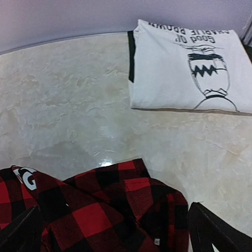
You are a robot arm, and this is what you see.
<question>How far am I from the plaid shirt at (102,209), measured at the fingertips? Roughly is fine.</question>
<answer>About 13 cm</answer>
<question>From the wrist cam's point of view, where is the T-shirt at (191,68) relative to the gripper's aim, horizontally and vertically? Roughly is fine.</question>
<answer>14 cm right, 6 cm up</answer>
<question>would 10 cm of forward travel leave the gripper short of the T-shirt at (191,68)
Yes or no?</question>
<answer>Yes</answer>
